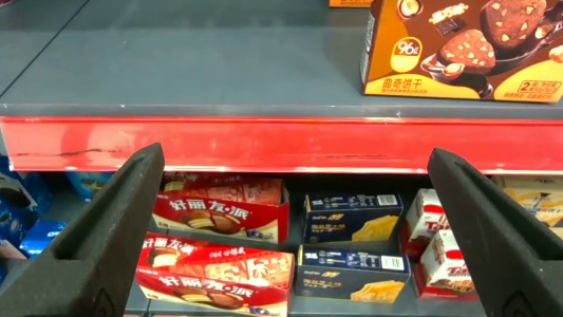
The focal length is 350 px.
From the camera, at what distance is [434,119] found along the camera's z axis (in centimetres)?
24.6

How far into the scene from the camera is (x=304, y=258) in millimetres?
515

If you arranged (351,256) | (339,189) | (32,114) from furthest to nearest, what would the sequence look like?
(339,189), (351,256), (32,114)

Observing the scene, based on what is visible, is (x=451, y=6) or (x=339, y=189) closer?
(x=451, y=6)

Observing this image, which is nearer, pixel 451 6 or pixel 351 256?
pixel 451 6

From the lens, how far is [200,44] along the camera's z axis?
317 millimetres

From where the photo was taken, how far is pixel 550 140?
24.7cm

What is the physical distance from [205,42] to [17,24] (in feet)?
0.659

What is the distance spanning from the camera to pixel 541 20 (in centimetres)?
21.4

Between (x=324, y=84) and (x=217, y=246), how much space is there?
34.4 cm

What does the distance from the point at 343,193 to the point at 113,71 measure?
1.409 ft

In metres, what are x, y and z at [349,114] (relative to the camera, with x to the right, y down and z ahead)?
(0.048, -0.031, 0.247)

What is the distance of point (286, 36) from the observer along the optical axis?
0.327m

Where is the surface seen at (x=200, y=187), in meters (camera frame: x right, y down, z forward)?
(-0.138, 0.050, 0.582)

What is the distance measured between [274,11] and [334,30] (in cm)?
7.5

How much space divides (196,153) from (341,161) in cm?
10.8

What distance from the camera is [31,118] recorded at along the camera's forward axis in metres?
0.250

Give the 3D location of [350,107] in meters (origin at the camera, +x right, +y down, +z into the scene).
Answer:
(0.048, -0.036, 0.245)

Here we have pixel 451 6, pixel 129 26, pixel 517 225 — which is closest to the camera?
pixel 517 225

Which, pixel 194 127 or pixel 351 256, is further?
pixel 351 256

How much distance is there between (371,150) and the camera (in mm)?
254

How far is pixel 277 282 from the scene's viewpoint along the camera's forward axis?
48.4 centimetres

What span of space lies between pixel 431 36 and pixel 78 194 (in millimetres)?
694
